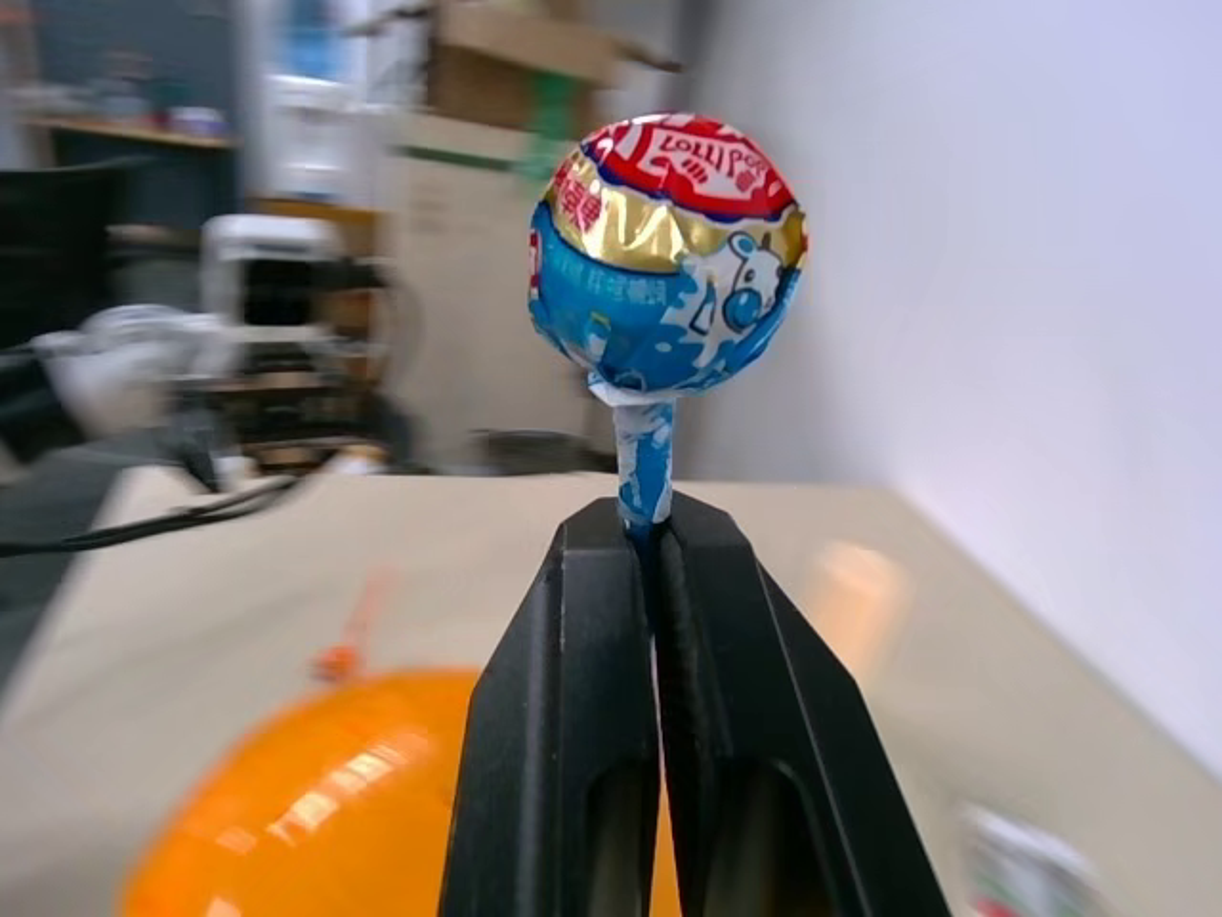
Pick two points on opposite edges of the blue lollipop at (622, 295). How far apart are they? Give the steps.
Real size ≈ 2.8 cm
Edges: (529, 240), (744, 368)
Apparent size = √((744 - 529)² + (368 - 240)²) = 250 px
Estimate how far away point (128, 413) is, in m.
0.337
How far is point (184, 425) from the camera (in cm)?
34.1
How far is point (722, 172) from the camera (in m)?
0.079
